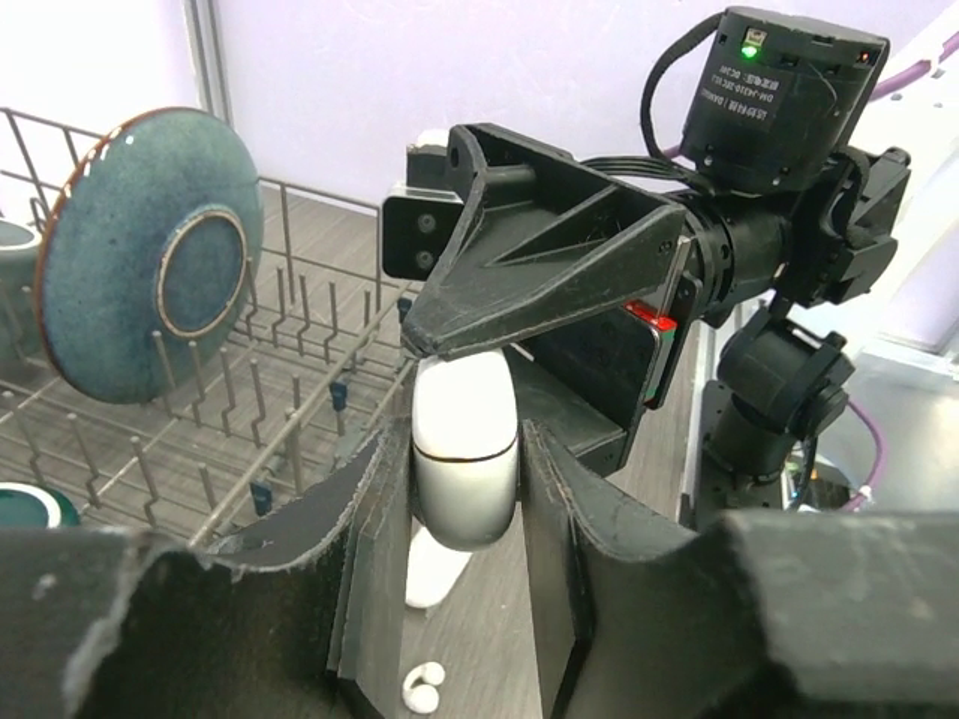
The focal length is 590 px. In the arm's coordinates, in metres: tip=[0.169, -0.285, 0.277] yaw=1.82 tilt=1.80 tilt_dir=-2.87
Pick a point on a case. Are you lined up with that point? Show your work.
Case: at (468, 459)
Where the gripper would land if it went straight down: (467, 434)
Error right in the image: about -0.002 m
Error up in the image: about -0.024 m
Image right, in the arm's axes = (cos(yaw), sin(yaw)) = (cos(1.82), sin(1.82)) = (-0.247, 0.969)
Image up, in the arm's axes = (-sin(yaw), cos(yaw)) = (-0.969, -0.247)
Move = error right * image right + error up * image up = -0.002 * (-0.247, 0.969) + (-0.024) * (-0.969, -0.247) = (0.024, 0.004) m
New position = tip + move = (0.169, -0.285) + (0.024, 0.004) = (0.193, -0.281) m
Distance to move = sqrt(0.024^2 + 0.004^2) = 0.024 m
Lined up (within 0.02 m)? 0.024 >= 0.02, so no
